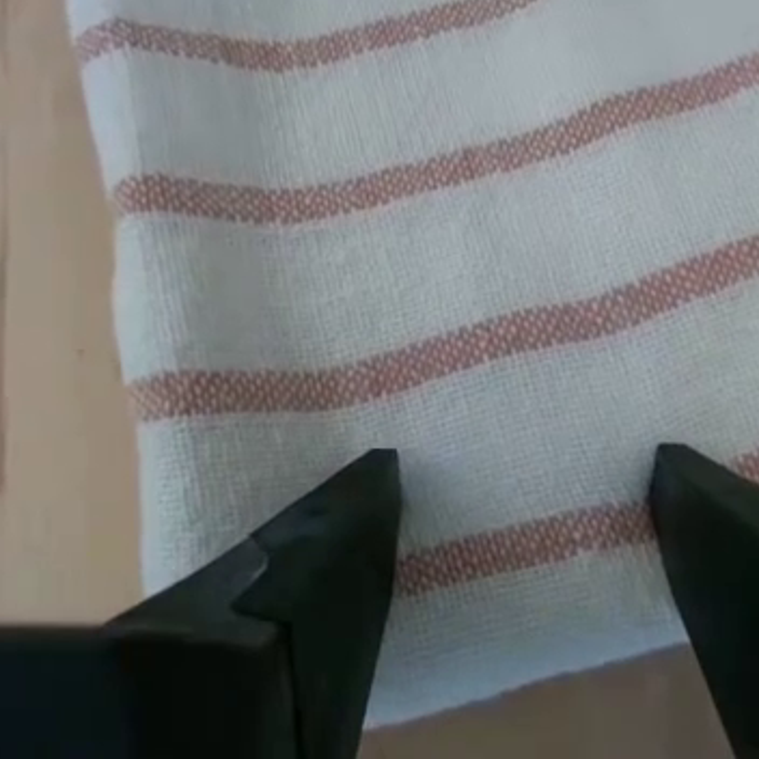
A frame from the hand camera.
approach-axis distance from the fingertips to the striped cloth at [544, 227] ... 1.0 inches
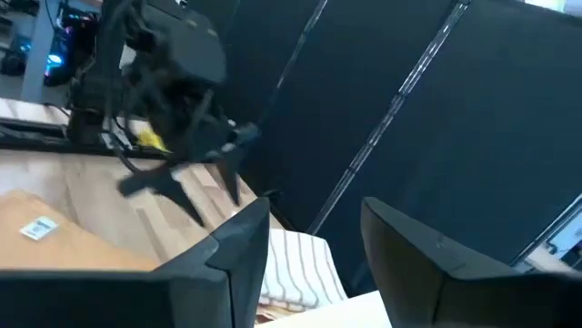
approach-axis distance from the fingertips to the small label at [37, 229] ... 9.0 inches
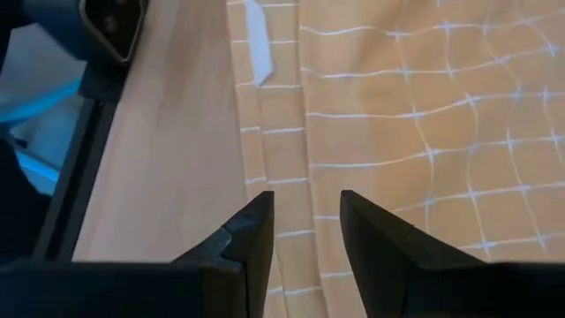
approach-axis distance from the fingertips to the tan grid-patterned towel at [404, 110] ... 2.1 inches
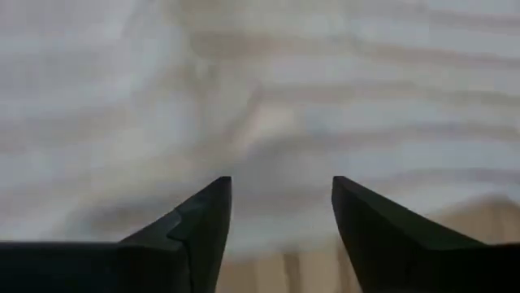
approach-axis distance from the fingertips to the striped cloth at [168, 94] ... 2.2 inches
